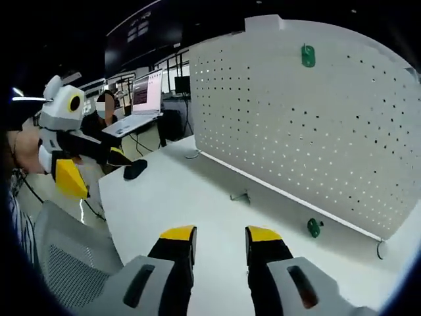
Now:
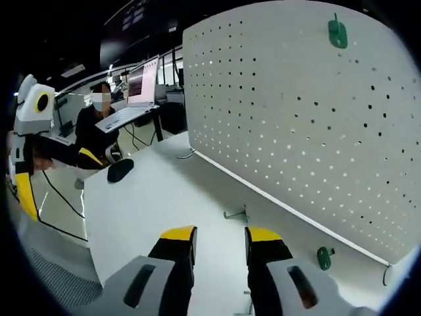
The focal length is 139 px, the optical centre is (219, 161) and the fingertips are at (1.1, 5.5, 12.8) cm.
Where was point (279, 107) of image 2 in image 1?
[271, 114]
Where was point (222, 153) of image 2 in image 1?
[225, 151]
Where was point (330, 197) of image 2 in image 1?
[322, 182]
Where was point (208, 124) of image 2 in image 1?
[213, 128]
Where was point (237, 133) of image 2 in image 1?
[237, 135]
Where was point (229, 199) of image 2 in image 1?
[233, 187]
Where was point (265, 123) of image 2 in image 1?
[258, 126]
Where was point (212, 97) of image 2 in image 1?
[215, 107]
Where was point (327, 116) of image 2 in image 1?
[313, 121]
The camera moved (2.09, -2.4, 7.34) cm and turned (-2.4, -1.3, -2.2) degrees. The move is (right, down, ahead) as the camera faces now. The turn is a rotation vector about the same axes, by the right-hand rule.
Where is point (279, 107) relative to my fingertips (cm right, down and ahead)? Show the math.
Same point in image 1: (271, 114)
Lens distortion: too large to triangulate
Depth by eye ≈ 18.3 cm
Right of the camera ≈ 9.1 cm
Down from the camera ≈ -8.1 cm
From the fingertips = (right, down, depth) - fingertips = (9.1, -8.1, 18.3) - (1.1, 5.5, 12.8) = (8.0, -13.6, 5.5) cm
If I closed now, would that point be between the fingertips? no
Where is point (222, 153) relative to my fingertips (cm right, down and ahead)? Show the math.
Same point in image 1: (225, 151)
Lens distortion: small
Without the rotation = (225, 151) rotated by (2.4, 1.3, 2.2) degrees = (229, 145)
Parallax in y = 145 - 153 = -8 px, too small to triangulate
Depth by eye ≈ 33.1 cm
Right of the camera = (x - centre x) * depth / focal length = (222 - 219) * 33.1 / 139 = 0.7 cm
Down from the camera = (y - centre y) * depth / focal length = (153 - 161) * 33.1 / 139 = -1.9 cm
From the fingertips = (right, down, depth) - fingertips = (0.7, -1.9, 33.1) - (1.1, 5.5, 12.8) = (-0.4, -7.4, 20.3) cm
If I closed now, would that point be between the fingertips? no
